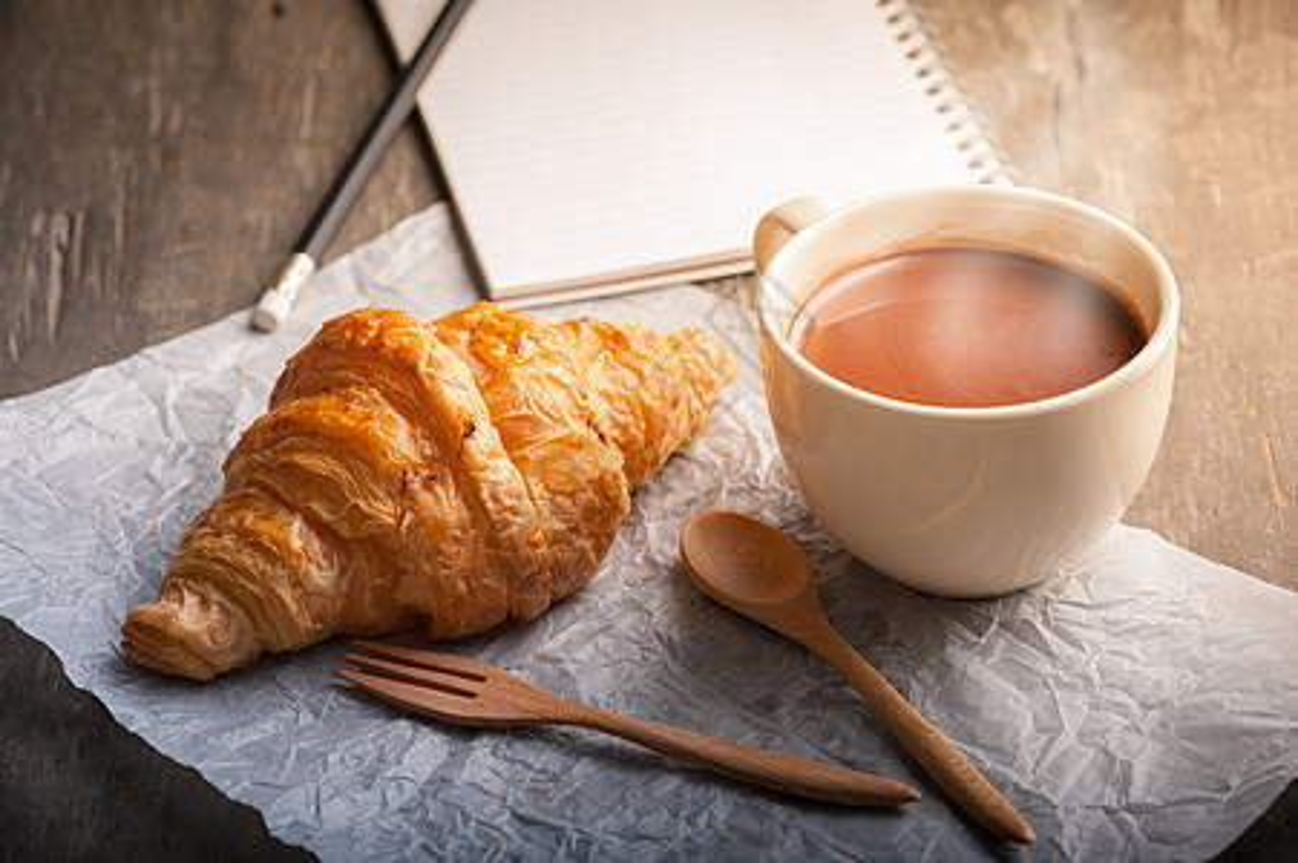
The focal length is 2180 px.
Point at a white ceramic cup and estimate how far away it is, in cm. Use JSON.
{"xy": [965, 455], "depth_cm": 43.4}
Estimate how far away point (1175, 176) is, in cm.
60.7
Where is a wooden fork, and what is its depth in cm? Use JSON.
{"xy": [536, 706], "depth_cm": 46.0}
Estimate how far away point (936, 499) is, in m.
0.445
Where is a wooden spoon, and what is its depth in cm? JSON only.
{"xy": [801, 617], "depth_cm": 47.7}
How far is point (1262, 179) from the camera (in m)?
0.601
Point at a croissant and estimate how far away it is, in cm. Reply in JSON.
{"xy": [427, 481], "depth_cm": 46.4}
